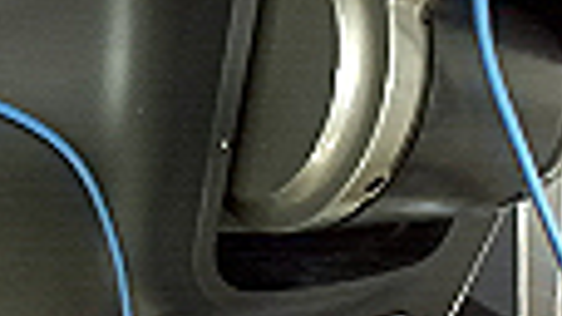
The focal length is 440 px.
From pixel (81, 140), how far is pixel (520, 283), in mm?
around 1526 mm
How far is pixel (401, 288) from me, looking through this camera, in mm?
around 333 mm
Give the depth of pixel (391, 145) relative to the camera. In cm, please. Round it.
around 15 cm
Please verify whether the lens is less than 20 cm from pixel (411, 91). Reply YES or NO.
YES
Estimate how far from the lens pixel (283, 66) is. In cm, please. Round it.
around 17 cm
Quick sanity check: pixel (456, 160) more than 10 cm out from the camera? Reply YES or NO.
YES
